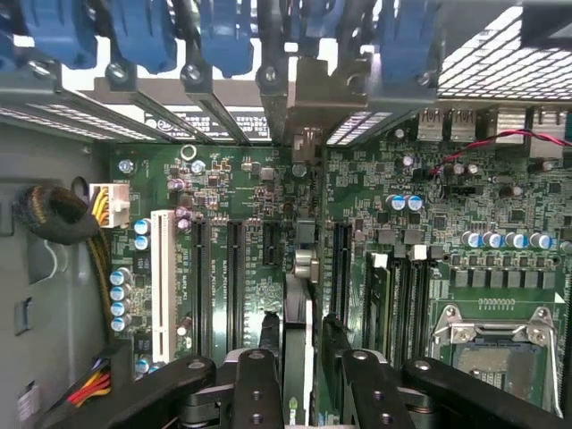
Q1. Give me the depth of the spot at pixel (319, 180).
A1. 20.3 centimetres

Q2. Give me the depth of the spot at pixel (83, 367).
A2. 19.1 centimetres

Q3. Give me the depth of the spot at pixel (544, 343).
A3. 20.9 centimetres

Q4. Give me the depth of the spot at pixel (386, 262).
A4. 18.9 centimetres

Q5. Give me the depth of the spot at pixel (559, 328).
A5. 21.1 centimetres

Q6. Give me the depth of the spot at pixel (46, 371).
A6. 16.4 centimetres

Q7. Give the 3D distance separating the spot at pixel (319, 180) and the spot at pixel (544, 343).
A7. 16.8 centimetres

